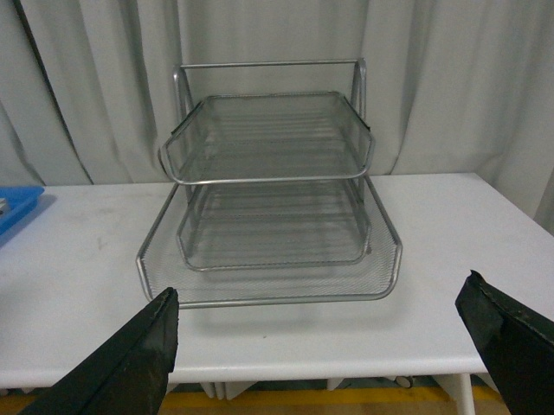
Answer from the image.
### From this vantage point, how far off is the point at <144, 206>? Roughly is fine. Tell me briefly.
Somewhere near 687 mm.

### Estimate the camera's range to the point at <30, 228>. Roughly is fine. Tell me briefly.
Roughly 626 mm.

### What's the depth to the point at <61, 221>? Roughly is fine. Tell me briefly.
644 mm or so.

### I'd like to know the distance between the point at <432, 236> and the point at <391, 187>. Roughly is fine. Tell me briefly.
That's roughly 173 mm.

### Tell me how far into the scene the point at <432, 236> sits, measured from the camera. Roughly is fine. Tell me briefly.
Roughly 577 mm from the viewpoint.

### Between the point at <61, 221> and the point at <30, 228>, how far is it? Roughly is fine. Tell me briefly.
Around 51 mm.

